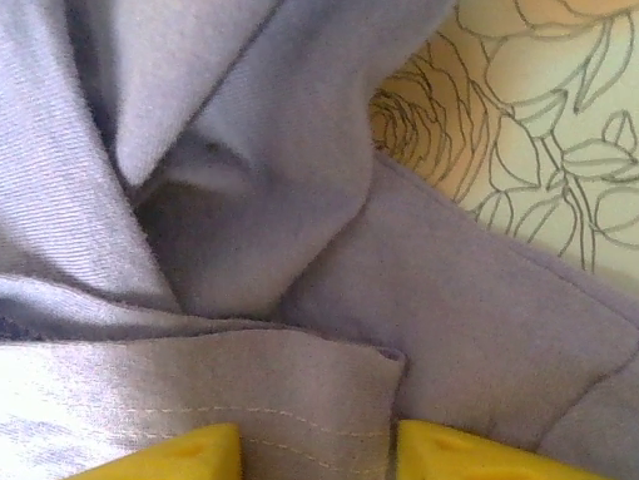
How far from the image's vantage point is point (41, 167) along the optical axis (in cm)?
7.9

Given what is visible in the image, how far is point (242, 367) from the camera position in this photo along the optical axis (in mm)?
86

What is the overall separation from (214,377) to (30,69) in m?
0.058

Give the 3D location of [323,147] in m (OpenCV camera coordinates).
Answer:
(0.001, -0.016, 0.084)

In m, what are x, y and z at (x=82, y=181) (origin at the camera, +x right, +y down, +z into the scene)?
(-0.038, -0.009, 0.078)

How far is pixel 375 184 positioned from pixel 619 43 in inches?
1.64

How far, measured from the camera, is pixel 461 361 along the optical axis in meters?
0.087

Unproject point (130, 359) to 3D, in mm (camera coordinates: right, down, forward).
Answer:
(-33, 21, 84)

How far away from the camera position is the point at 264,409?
87mm

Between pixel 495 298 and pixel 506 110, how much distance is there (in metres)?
0.031

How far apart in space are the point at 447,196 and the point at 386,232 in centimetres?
1.3

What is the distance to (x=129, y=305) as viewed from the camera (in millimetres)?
85

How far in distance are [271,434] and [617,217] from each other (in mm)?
67

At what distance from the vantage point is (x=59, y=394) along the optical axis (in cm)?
8.8

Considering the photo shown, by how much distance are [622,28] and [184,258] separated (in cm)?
7.9

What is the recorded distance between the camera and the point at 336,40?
0.077 m

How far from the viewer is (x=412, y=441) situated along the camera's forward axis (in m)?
0.079

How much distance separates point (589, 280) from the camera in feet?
0.250
